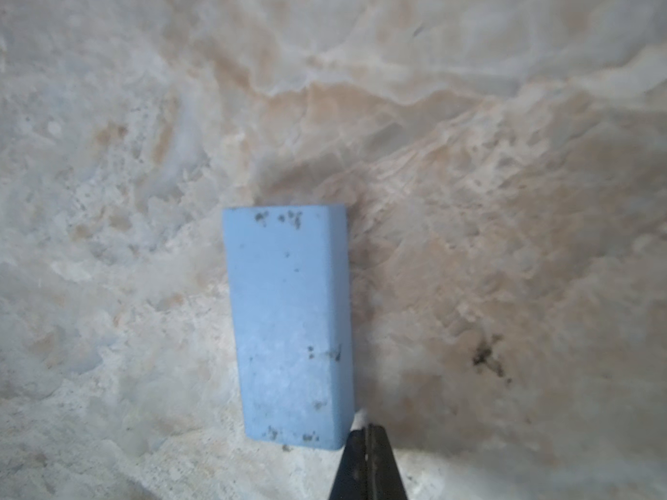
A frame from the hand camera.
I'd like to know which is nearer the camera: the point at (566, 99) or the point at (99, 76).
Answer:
For the point at (566, 99) versus the point at (99, 76), closer to the camera is the point at (566, 99).
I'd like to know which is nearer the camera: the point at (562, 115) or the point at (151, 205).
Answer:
For the point at (562, 115) versus the point at (151, 205), closer to the camera is the point at (562, 115).
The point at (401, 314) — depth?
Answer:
The point at (401, 314) is at a depth of 89 mm.
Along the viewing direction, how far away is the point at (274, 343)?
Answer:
The point at (274, 343) is at a depth of 86 mm.
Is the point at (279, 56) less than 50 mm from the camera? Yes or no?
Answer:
no
